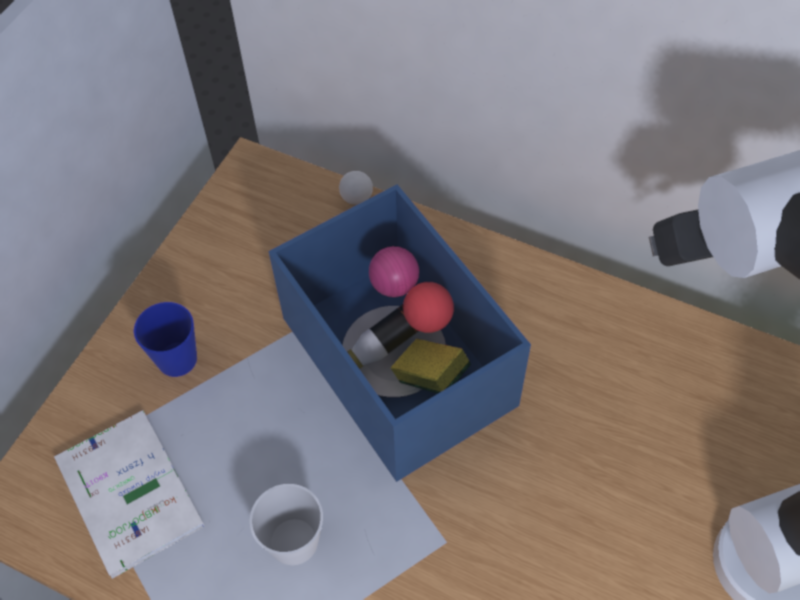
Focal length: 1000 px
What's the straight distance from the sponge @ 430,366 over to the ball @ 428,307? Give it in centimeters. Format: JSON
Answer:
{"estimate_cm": 8}
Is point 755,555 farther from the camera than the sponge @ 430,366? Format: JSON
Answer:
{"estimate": false}
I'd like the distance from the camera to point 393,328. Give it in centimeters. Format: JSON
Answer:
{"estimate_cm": 135}
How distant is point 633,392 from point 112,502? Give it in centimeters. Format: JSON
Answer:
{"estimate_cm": 71}
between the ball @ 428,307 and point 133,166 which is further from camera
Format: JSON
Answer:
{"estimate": "point 133,166"}
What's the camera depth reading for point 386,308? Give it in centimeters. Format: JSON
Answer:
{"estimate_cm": 143}
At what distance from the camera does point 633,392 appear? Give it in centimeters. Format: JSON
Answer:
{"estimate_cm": 137}
